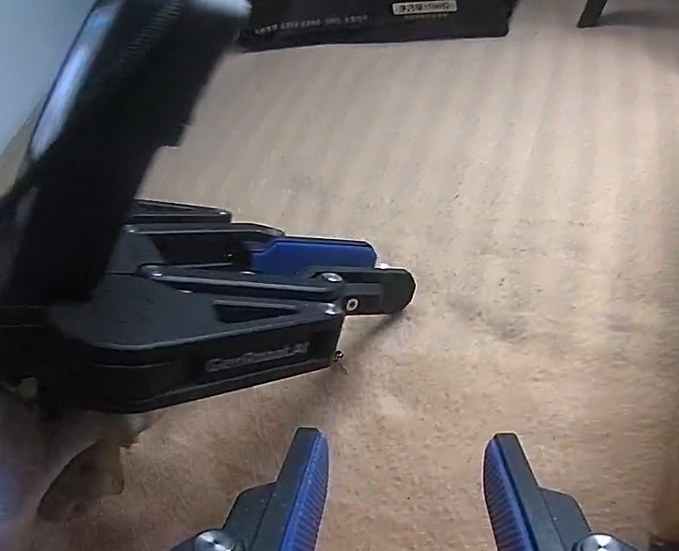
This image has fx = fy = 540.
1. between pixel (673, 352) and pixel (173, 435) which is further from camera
pixel (173, 435)
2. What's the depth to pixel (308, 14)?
~38.8 cm
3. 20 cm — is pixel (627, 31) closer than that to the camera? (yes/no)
no
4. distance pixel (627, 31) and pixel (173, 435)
~36.5 cm
